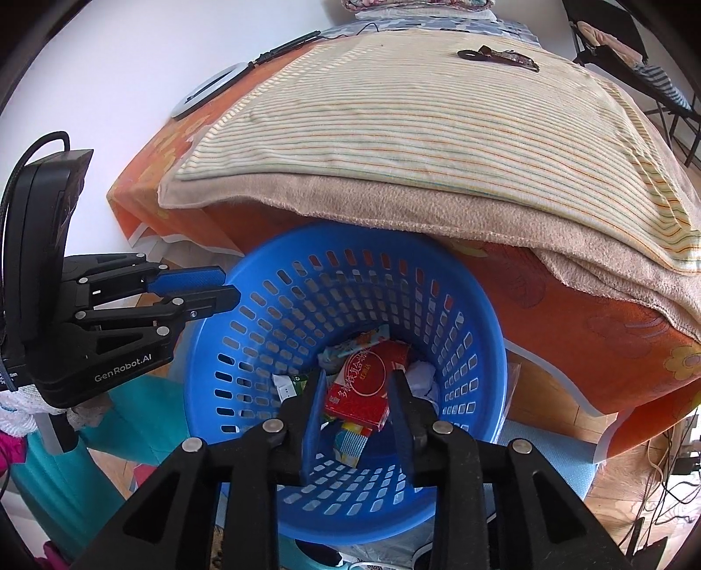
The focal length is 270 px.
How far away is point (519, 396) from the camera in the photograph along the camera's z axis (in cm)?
34.0

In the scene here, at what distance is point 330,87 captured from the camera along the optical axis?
23.1 cm

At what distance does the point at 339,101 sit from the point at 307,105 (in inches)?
1.43

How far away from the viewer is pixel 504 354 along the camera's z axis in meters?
0.15

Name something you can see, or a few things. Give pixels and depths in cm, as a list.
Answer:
- colourful patterned packet (366, 339): 38.3 cm
- blue basket (210, 351): 22.5 cm

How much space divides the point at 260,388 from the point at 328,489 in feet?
0.45

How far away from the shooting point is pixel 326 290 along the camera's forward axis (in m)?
0.31

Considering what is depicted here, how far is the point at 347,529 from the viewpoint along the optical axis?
12.8 centimetres

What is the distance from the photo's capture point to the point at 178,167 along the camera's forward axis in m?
0.25

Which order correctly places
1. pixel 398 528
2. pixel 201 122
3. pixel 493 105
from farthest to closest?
pixel 201 122 > pixel 493 105 > pixel 398 528

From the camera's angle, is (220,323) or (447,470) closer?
(447,470)

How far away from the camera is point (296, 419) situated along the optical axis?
83 millimetres

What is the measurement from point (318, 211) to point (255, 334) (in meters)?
0.17

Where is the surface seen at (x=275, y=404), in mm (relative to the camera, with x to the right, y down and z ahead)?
(-96, 123, 308)

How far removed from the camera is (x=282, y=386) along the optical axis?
314 mm

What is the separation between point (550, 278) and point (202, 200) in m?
0.29

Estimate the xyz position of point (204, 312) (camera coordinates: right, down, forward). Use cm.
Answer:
(-9.0, 0.5, 14.6)

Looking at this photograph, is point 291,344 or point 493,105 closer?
point 493,105
